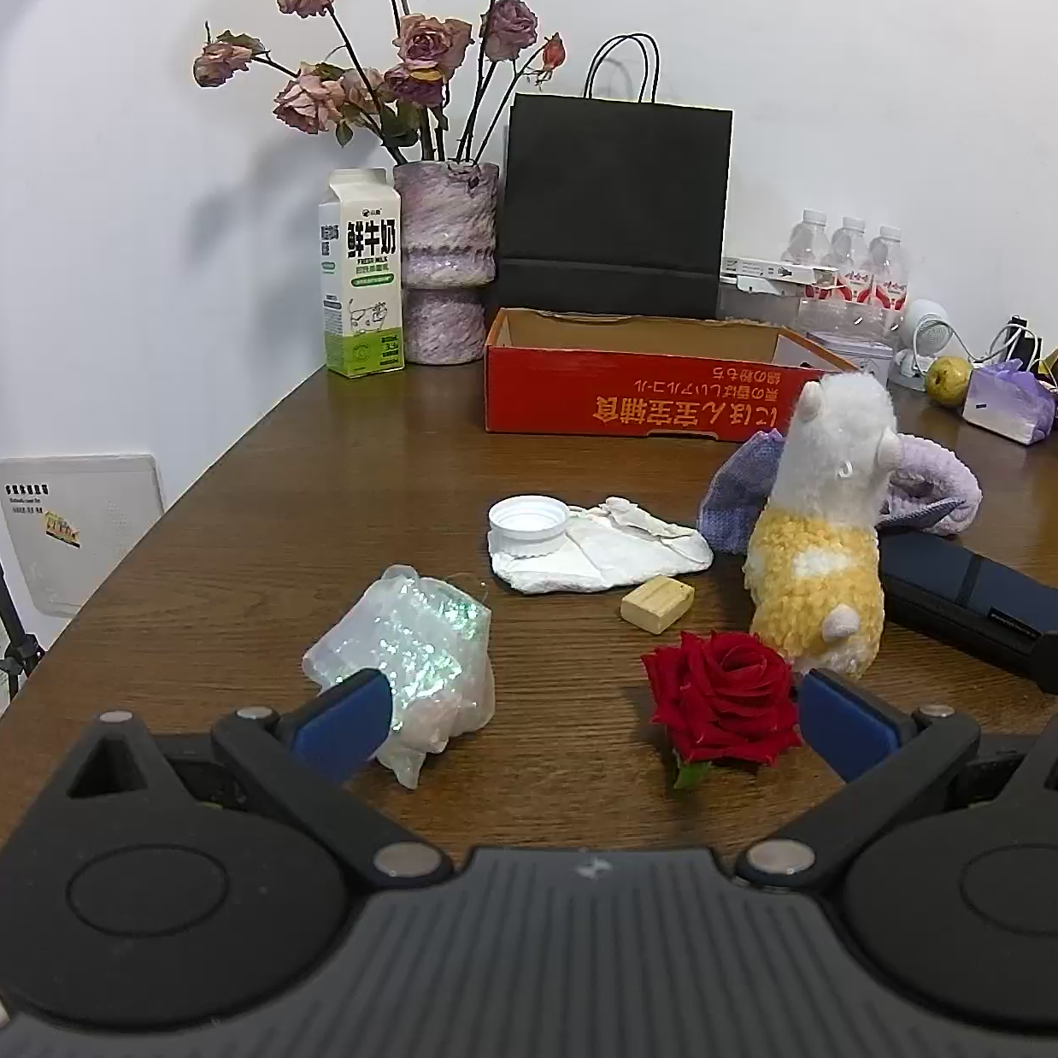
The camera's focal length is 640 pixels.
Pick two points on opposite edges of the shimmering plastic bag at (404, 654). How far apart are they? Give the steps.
Real size ≈ 5.7 cm
Endpoints: (355, 603), (477, 730)
Size in the image = sqrt((477 - 355)^2 + (730 - 603)^2) = 176 px
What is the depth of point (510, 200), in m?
0.65
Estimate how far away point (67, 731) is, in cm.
18.3
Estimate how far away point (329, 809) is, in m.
0.07
